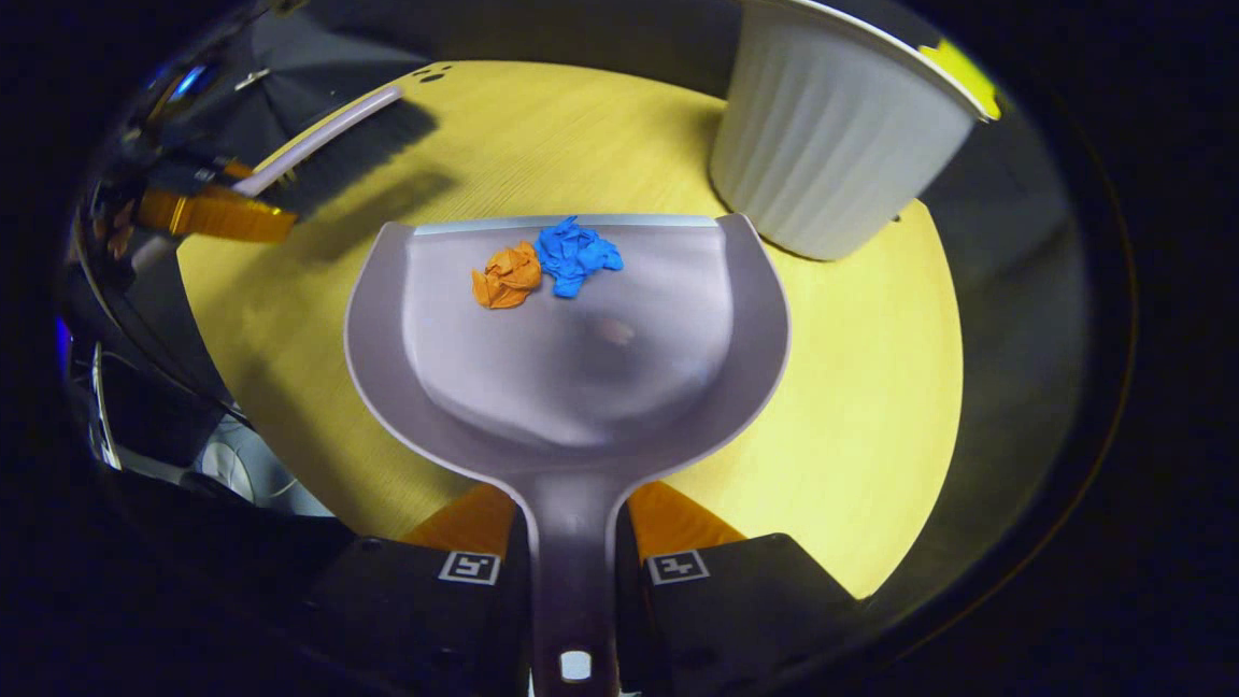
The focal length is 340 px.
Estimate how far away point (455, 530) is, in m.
0.085
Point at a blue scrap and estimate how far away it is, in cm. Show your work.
Pixel: (585, 246)
Opposite edges: (543, 270), (605, 240)
Size in pixels = √((605 − 543)² + (270 − 240)²) = 69 px
Actual size ≈ 3.7 cm
Depth = focal length × actual size ÷ size in pixels = 340 × 3.7 ÷ 69 = 18.2 cm
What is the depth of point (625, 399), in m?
0.157
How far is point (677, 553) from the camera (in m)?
0.067
